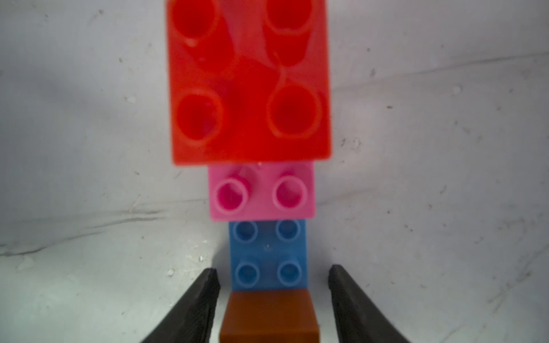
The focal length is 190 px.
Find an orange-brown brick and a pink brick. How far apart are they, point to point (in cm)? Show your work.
Orange-brown brick: pixel (266, 316), depth ≈ 6.5 cm
Pink brick: pixel (267, 191), depth ≈ 5.6 cm
Gap across the image ≈ 4.1 cm
Depth gap = 6.5 − 5.6 = 0.9 cm
Distance = √(gap across the image² + depth gap²) = √(4.1² + 0.9²) = 4.2 cm
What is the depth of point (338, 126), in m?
0.10
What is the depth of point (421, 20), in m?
0.09
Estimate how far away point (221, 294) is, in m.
0.10
